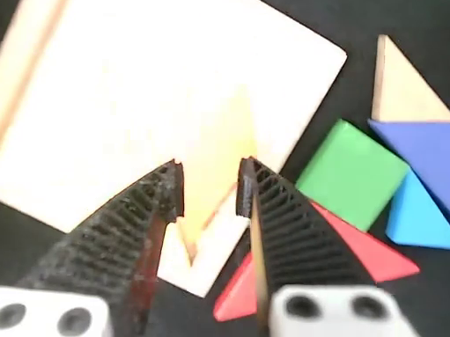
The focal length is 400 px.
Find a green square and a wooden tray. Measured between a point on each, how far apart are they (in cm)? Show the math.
Green square: at (351, 172), depth ≈ 17.5 cm
Wooden tray: at (154, 47), depth ≈ 16.7 cm
Difference across the image ≈ 10.0 cm
Depth difference = 17.5 - 16.7 = 0.8 cm
Distance = √(difference across the image² + depth difference²) = √(10.0² + 0.8²) = 10.0 cm
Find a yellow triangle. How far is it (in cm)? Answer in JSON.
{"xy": [224, 135], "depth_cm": 17.1}
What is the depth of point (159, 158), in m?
0.172
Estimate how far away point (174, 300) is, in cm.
18.5
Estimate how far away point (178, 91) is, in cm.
17.0
